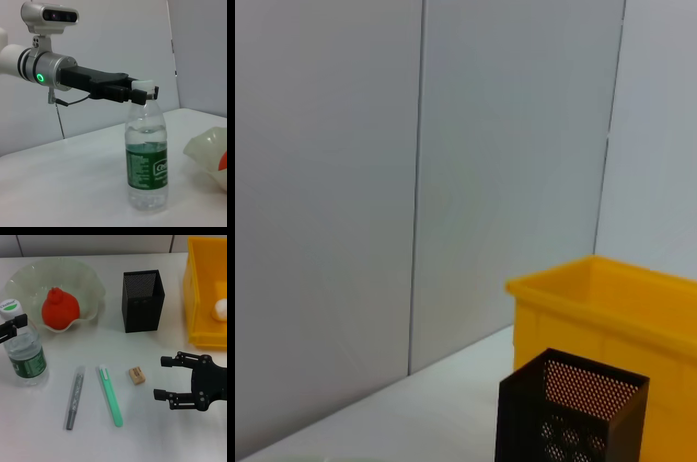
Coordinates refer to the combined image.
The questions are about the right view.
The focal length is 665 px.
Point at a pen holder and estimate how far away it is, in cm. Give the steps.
Pixel: (564, 446)
Edge pixels: (497, 430), (641, 440)
Span in pixels = sqrt((641 - 497)^2 + (440 - 430)^2) = 144 px
Actual span ≈ 9.2 cm
Distance from the camera = focal length * actual span / span in pixels = 665 * 9.2 / 144 = 42.5 cm
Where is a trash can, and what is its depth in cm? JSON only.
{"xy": [659, 363], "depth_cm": 48.8}
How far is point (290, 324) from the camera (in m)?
0.532
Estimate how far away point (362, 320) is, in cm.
59.6
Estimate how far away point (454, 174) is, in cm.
65.6
